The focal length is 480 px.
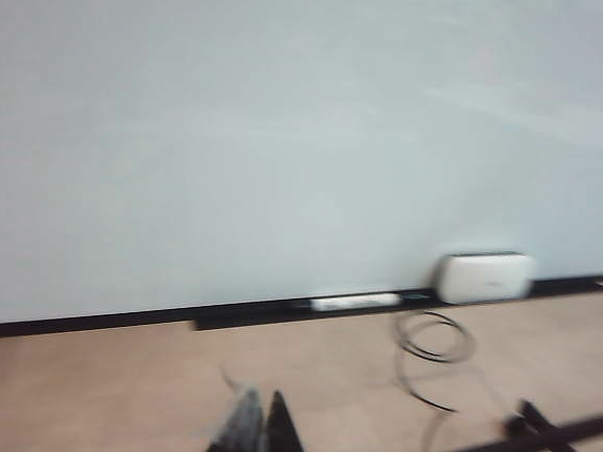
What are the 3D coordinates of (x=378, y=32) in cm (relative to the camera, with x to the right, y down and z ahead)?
(7.3, -18.4, 44.9)

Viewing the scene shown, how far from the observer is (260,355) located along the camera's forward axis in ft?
4.780

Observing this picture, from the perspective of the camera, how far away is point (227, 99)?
43.5 centimetres

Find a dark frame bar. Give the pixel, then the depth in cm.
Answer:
(553,437), 86.5 cm

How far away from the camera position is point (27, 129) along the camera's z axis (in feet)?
1.305

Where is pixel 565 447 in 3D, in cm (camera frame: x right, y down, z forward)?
(48.9, 40.9, 88.4)

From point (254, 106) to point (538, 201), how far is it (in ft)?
1.274

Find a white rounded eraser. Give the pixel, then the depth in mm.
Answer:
[484, 278], 591 mm

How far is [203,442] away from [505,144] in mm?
986

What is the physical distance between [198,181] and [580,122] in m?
0.456

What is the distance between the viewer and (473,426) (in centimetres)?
128.6

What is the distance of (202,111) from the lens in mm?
433

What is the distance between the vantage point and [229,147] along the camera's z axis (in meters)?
0.455

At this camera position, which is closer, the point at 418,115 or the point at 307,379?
the point at 418,115

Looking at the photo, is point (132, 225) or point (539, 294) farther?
point (539, 294)

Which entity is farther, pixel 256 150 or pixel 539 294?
pixel 539 294

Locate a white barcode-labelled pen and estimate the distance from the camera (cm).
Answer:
(355, 302), 56.6 cm

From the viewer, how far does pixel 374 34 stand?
1.471ft

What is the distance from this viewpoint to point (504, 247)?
0.622 meters

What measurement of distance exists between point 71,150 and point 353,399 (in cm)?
111.6
